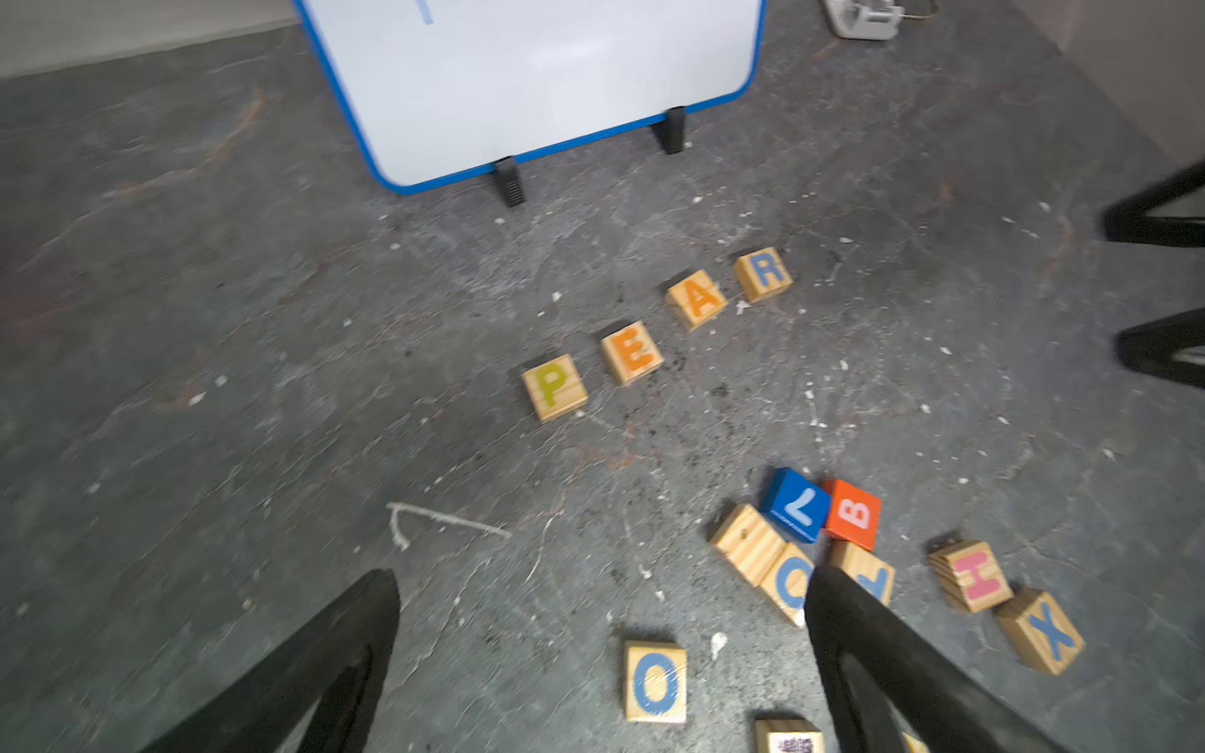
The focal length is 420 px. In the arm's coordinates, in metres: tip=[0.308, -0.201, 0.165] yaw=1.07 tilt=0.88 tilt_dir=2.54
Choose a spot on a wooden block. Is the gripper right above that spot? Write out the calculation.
Wooden block: pixel (554, 383)
Spot straight below the gripper: (570, 571)
Offset right in the image ≈ -0.012 m
Offset up in the image ≈ 0.097 m
Image right, in the arm's axes = (cos(yaw), sin(yaw)) = (cos(1.07), sin(1.07)) = (0.480, 0.877)
Image up, in the arm's axes = (-sin(yaw), cos(yaw)) = (-0.877, 0.480)
Move = offset right * image right + offset up * image up = -0.012 * (0.480, 0.877) + 0.097 * (-0.877, 0.480) = (-0.091, 0.036) m
Target = tip + move = (0.308, -0.201) + (-0.091, 0.036) = (0.217, -0.165) m
Distance to move = sqrt((-0.091)^2 + 0.036^2) = 0.098 m
Lined up (within 0.02 m)? 0.098 >= 0.02, so no
